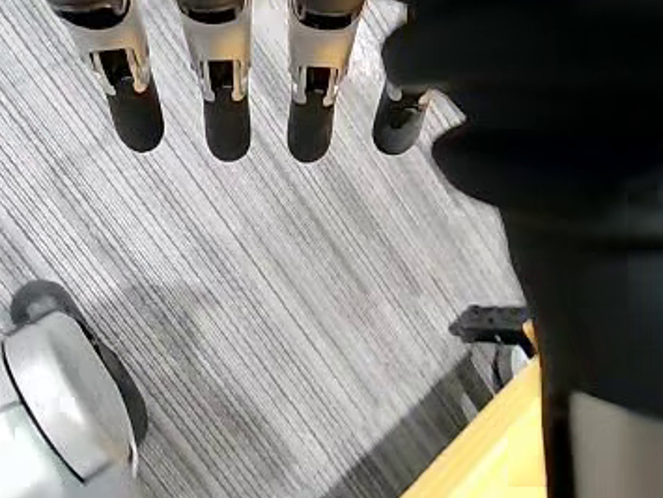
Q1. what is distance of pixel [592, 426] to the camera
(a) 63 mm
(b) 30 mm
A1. a

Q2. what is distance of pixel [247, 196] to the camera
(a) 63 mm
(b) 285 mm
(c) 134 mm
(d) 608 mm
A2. d

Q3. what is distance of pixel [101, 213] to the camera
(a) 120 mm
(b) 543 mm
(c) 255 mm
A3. b

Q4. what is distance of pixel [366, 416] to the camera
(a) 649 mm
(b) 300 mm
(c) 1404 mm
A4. a

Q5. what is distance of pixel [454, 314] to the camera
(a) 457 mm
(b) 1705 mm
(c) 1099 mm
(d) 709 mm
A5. d

